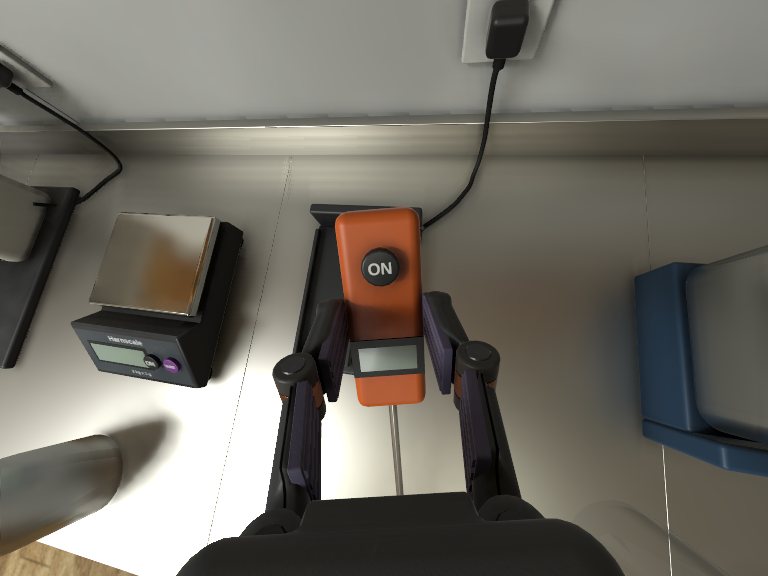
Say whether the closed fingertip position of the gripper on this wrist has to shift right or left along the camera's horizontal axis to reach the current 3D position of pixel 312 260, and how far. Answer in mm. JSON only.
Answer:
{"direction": "left", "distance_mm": 99}

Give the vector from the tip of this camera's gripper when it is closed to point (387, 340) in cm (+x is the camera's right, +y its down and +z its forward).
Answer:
(0.1, 0.6, 1.0)

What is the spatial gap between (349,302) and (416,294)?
33 mm

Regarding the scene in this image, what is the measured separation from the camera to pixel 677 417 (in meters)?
0.261

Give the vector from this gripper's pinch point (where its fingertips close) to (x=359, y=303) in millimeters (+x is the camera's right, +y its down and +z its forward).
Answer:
(-13, -13, 4)

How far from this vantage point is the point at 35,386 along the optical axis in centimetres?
44.2

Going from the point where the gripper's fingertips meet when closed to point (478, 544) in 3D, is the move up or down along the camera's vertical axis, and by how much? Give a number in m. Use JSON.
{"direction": "down", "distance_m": 0.019}

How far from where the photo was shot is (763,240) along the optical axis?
0.325m

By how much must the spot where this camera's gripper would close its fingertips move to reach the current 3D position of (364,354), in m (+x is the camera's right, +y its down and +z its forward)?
(-0.011, 0.014, 0.012)

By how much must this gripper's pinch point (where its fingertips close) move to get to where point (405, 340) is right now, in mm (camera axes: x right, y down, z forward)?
(10, 6, 10)

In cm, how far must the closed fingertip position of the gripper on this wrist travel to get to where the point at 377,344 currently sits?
1.4

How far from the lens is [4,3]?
29.5 cm

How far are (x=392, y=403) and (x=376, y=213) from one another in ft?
0.343

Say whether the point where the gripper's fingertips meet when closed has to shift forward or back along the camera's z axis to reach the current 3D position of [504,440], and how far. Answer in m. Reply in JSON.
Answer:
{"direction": "back", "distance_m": 0.056}

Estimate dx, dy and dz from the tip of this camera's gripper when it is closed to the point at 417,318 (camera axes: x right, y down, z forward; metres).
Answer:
(0.016, -0.005, 0.008)

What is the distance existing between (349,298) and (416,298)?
3.3 cm

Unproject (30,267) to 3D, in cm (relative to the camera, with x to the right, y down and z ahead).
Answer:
(-60.1, -3.5, 47.9)

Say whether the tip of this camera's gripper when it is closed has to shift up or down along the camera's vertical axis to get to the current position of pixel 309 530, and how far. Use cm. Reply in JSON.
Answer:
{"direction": "down", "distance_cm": 2.2}

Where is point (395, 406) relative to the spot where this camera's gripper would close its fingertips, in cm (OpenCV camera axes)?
(0.6, 5.2, 3.7)

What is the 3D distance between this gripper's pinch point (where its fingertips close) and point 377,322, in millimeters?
9
